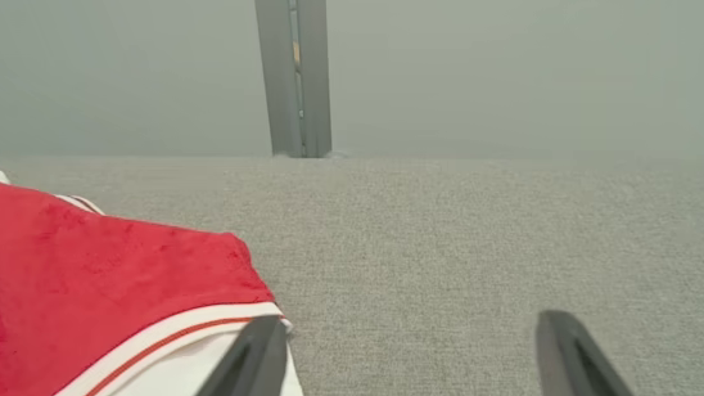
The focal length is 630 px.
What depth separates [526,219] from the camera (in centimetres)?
37.1

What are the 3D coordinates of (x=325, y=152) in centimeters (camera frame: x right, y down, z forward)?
(-3.2, -5.4, 80.3)

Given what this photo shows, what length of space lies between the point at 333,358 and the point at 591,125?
24.12 inches

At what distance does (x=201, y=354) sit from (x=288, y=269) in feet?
0.272

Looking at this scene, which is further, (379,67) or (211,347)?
(379,67)

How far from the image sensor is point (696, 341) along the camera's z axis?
0.266m

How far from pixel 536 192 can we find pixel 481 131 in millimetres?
380

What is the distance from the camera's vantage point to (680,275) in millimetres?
315

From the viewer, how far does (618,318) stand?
0.281 metres

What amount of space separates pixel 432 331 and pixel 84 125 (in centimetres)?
64.3

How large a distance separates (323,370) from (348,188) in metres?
0.181

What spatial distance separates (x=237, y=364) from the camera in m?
0.093

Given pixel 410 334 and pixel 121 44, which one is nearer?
pixel 410 334

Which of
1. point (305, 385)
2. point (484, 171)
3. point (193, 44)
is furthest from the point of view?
point (193, 44)

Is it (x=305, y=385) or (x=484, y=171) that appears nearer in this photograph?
(x=305, y=385)

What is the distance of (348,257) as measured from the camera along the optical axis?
0.327m

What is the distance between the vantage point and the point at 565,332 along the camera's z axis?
0.096m

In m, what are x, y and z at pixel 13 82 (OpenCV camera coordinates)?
(-0.390, -0.130, 0.769)

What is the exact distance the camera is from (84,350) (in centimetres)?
24.3

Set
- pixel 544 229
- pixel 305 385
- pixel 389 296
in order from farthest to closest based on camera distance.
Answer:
pixel 544 229 > pixel 389 296 > pixel 305 385

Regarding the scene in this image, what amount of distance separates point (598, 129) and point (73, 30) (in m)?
0.615

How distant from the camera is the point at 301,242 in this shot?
343mm

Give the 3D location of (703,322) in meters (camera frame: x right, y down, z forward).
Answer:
(0.162, 0.057, 0.278)
